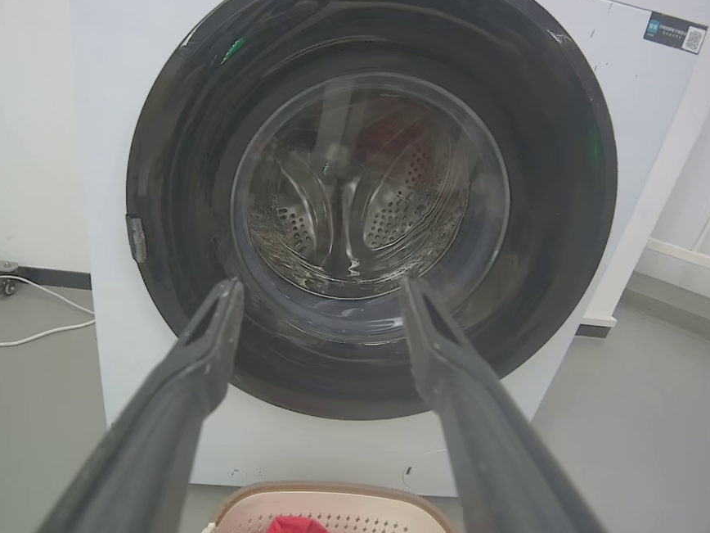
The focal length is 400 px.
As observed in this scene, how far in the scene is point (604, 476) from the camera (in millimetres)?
820

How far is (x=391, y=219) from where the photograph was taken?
51.1 cm

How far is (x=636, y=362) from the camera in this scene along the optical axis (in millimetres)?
1244

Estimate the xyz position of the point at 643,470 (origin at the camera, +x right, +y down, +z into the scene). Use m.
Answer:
(0.601, 0.426, 0.848)

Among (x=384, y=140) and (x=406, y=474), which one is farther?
(x=406, y=474)

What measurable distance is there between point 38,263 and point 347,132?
1036 mm

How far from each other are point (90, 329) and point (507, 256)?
0.947 metres

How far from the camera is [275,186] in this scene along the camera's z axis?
460mm

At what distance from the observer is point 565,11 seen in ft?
1.268

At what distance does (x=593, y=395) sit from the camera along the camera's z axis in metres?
1.055

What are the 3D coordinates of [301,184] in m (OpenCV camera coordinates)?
(-0.063, -0.096, 0.469)

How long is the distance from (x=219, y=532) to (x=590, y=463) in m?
0.762

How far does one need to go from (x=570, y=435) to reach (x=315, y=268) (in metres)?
0.754

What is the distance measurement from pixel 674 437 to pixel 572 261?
2.739 feet

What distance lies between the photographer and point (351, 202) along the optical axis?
0.489 m

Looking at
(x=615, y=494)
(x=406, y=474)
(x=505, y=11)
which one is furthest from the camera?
(x=615, y=494)

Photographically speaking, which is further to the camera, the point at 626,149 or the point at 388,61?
the point at 626,149

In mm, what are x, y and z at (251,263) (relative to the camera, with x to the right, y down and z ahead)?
(-127, -4, 486)

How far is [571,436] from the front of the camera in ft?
2.965

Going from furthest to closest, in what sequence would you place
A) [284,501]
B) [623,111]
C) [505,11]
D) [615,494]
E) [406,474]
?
[615,494]
[406,474]
[284,501]
[623,111]
[505,11]

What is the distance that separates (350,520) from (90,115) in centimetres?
57.4

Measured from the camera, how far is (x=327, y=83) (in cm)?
38.4

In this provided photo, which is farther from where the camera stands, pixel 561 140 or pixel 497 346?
pixel 497 346
